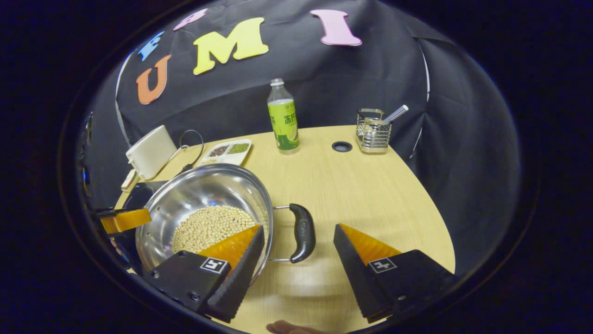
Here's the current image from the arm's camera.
Prompt: Camera-to-pot at x=204, y=195 range? In cm, please.
Response: roughly 26 cm

Prompt: Next: pixel x=349, y=67 or pixel x=287, y=274, which is closer to the camera?
Response: pixel x=287, y=274

Prompt: Camera distance of pixel x=229, y=252? In cm, please.
Response: roughly 9 cm

Prompt: which is deeper pixel x=269, y=262 or pixel x=282, y=185
Response: pixel x=282, y=185

Prompt: does pixel x=358, y=228 sit closer to the lens than pixel x=376, y=190 does
Write 1 for yes and 0 for no.
Response: 1

